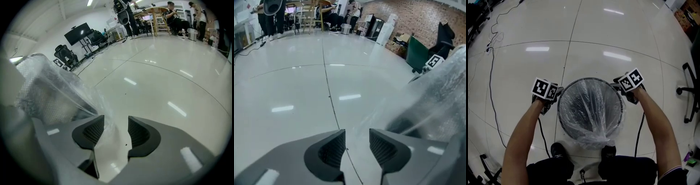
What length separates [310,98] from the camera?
0.22 m

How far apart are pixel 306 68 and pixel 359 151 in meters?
0.41

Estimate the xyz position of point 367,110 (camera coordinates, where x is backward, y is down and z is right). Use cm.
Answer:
(-23.2, 6.3, 6.0)

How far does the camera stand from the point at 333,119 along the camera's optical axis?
0.19 metres

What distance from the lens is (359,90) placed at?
29.1cm

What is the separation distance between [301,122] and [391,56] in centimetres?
154.8

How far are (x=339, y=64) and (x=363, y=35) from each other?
377.1 centimetres

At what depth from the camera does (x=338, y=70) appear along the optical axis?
0.36 meters

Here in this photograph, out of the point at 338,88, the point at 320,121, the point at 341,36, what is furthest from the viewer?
the point at 341,36

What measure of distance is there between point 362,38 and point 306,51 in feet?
7.91

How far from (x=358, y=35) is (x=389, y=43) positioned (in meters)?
1.61

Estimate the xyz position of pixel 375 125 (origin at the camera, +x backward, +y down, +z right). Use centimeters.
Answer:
(-19.8, 10.7, 8.2)

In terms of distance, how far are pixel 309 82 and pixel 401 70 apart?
0.88 metres

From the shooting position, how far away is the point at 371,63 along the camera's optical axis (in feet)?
1.75

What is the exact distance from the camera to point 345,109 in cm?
22.0

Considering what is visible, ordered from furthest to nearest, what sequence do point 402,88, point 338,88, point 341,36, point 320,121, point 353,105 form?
1. point 341,36
2. point 402,88
3. point 338,88
4. point 353,105
5. point 320,121

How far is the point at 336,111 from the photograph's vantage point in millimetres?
209

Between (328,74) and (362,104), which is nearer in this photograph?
(362,104)

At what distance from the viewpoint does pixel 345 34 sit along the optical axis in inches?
68.65

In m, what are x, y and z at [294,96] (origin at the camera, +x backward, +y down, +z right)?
(-0.212, 0.010, -0.192)

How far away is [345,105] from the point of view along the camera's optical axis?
0.753ft

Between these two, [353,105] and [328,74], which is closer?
[353,105]

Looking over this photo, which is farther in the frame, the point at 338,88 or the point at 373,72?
the point at 373,72
